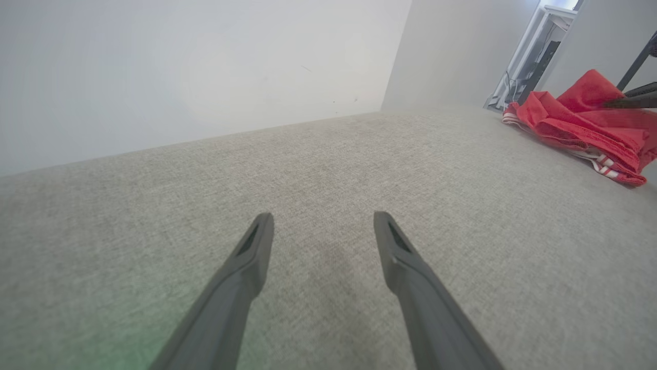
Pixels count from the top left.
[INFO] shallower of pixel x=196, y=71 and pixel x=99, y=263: Pixel x=99, y=263
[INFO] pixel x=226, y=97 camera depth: 35.6 cm
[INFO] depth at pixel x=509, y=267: 12.3 cm
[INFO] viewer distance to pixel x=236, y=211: 13.3 cm
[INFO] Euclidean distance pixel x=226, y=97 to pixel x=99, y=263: 29.8 cm
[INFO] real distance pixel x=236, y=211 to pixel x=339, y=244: 5.6 cm
